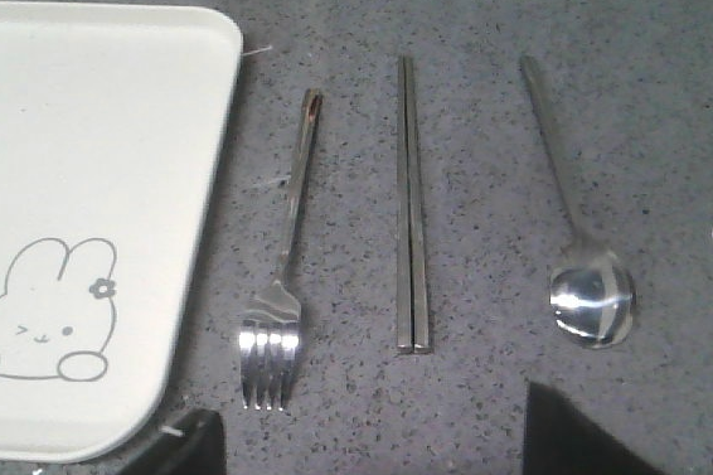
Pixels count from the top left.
In the gripper's frame, what is the left/right and up/down move toward the white plate @ x=100, y=102?
=> 5.9 in left, then 1.6 in up
Is the fork @ x=271, y=323 left or right of the gripper, and by how much?
=> 1.8 in left
Moving forward 3 in along where it's aimed, does the hand stay short of the spoon @ x=592, y=291?
=> yes
In which lateral direction, left or right, does the spoon @ x=592, y=291 sit relative to the gripper?
=> right
Is the fork @ x=271, y=323 beyond where the jaws end up after a 2.6 in advance along their pointing direction?
=> yes
how far forward along the approach axis is the white plate @ x=100, y=102 relative to the finger tips
=> roughly 10.0 in
